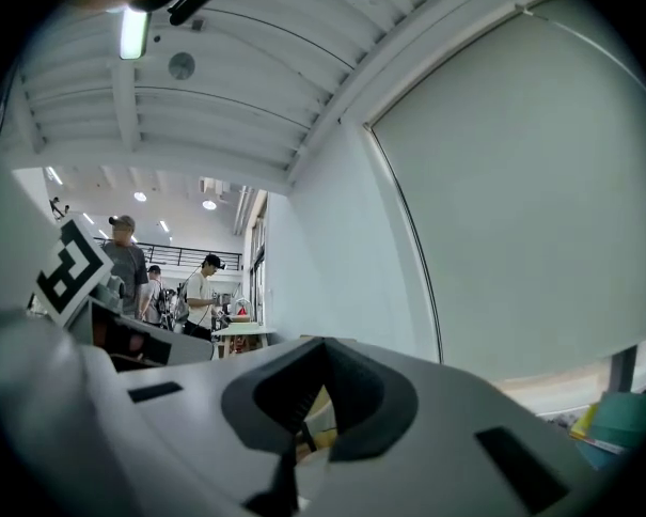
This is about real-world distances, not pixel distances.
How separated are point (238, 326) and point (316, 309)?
0.954 metres

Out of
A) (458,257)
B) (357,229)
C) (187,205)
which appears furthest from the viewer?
(187,205)

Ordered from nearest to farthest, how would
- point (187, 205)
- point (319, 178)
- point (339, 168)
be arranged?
point (339, 168)
point (319, 178)
point (187, 205)

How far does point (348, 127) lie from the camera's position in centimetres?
106.0

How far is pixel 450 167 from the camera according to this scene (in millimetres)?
639

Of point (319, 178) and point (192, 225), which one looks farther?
point (192, 225)

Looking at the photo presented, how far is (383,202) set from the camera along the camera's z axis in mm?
763

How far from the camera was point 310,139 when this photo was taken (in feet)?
4.496

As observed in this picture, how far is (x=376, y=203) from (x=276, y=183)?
4.718ft

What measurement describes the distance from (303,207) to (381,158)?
86.9cm

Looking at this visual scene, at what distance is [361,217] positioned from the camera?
894 millimetres

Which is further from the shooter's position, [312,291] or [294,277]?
[294,277]

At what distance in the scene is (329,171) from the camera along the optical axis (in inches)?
48.57

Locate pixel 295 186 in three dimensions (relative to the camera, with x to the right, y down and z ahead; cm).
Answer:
(-33.7, -87.9, 185.2)

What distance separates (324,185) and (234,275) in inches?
227.56

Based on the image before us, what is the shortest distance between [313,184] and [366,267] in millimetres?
1030

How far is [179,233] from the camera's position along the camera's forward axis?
184.94 inches

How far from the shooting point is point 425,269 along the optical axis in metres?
0.737

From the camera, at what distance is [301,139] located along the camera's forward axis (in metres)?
1.523

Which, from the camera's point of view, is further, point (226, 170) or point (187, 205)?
point (187, 205)

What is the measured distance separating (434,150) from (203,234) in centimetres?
681.4

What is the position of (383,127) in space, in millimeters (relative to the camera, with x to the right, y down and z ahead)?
(473, -1020, 1010)

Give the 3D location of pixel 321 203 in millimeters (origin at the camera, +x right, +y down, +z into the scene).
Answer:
(-9, -455, 1290)
